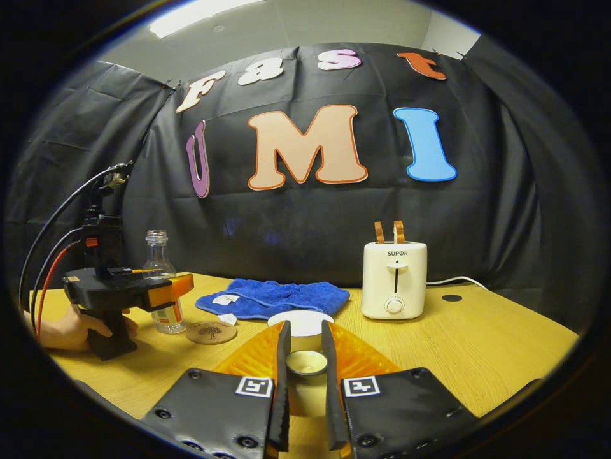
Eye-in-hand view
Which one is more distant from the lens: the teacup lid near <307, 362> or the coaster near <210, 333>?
coaster
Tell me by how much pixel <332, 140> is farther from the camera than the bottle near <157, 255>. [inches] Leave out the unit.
12.1
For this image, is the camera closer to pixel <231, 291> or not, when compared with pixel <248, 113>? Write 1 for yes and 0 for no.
1
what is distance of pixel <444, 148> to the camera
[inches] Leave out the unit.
19.1
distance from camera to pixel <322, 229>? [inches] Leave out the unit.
24.4
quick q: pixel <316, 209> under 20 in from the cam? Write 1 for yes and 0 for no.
0
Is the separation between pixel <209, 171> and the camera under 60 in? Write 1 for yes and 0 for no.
1
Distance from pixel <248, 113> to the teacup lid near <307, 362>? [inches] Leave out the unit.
34.0
